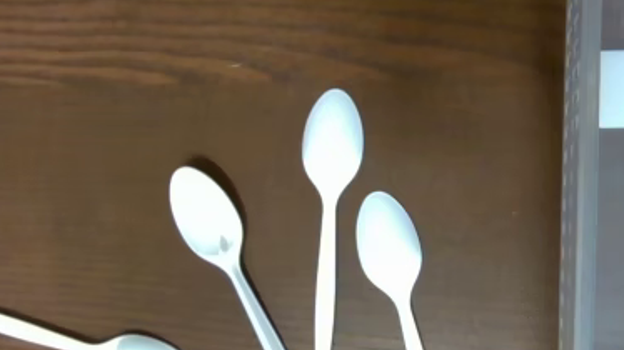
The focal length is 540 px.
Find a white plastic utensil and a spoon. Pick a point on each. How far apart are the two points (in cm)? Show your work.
White plastic utensil: pixel (332, 145), depth ≈ 32.5 cm
Spoon: pixel (387, 239), depth ≈ 32.7 cm
Gap across the image ≈ 6.5 cm
Depth gap = 32.7 − 32.5 = 0.2 cm
Distance = √(gap across the image² + depth gap²) = √(6.5² + 0.2²) = 6.5 cm
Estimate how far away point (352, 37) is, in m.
0.329
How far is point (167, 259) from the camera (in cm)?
34.2
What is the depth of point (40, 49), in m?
0.348
